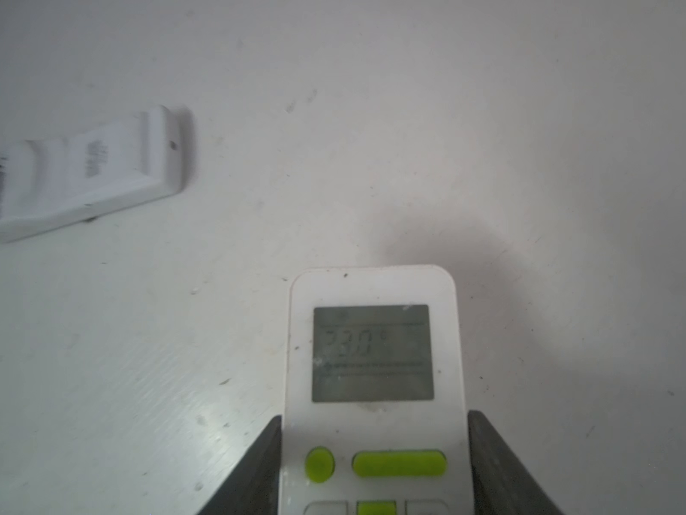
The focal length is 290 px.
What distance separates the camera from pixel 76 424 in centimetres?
16.1

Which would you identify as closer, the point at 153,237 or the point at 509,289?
the point at 509,289

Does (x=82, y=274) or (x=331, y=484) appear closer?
(x=331, y=484)

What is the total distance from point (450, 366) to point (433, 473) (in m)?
0.03

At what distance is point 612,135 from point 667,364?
0.12 meters

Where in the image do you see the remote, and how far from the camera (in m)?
(371, 352), 0.083 m

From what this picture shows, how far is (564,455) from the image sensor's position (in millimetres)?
112

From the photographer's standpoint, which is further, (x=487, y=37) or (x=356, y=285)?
(x=487, y=37)

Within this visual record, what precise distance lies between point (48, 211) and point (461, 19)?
28.2 centimetres

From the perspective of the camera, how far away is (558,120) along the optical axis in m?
0.16

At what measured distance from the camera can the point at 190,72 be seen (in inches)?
8.69

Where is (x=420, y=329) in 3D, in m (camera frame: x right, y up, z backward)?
(0.024, -0.021, -0.084)

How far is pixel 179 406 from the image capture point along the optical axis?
0.498 feet

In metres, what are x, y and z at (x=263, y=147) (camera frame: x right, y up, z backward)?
(-0.048, 0.064, -0.190)

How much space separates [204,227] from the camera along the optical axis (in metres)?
0.18

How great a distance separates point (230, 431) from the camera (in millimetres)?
143

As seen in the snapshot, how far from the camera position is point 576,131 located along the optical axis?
0.15m

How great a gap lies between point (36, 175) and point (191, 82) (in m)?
0.11
